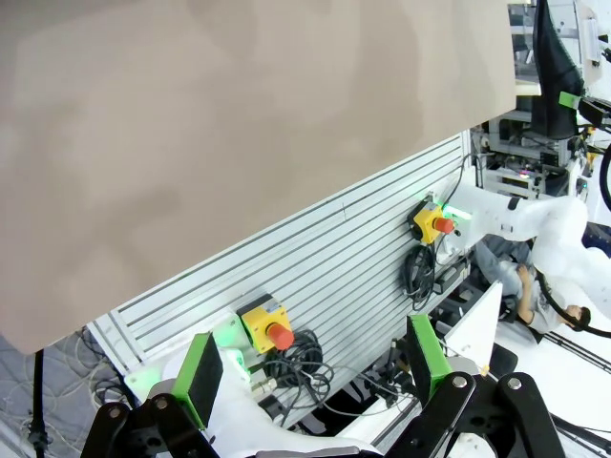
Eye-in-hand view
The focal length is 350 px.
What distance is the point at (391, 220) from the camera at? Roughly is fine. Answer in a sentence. Seen from the camera, the point at (391, 220) lies at a depth of 32 in.
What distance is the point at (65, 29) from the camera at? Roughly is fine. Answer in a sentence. Seen from the camera, the point at (65, 29) lies at a depth of 9 in.
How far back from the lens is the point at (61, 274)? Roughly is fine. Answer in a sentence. The distance between the lens and the point at (61, 274) is 12 in.
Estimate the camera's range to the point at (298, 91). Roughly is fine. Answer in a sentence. The depth at the point at (298, 91) is 16 in.
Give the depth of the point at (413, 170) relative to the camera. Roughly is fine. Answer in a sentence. The distance between the lens and the point at (413, 170) is 32 in.
